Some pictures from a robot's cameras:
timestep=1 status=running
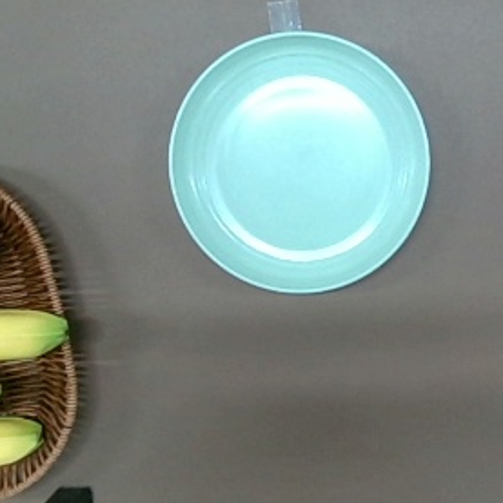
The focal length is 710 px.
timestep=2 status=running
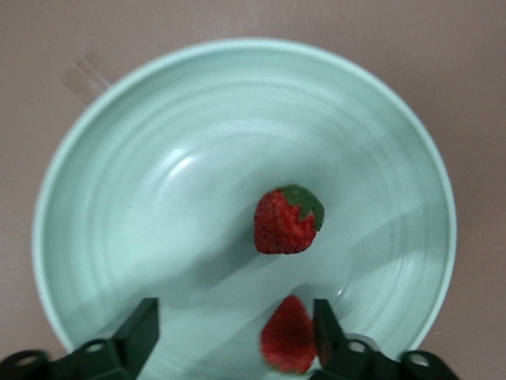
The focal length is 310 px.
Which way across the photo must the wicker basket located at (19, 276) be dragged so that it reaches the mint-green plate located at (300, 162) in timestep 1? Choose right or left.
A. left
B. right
B. right
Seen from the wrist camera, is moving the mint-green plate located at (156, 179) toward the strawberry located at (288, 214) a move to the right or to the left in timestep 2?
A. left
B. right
B. right
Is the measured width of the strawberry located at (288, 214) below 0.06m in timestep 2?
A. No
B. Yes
B. Yes
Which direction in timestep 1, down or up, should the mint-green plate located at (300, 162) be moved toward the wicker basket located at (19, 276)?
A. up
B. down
B. down
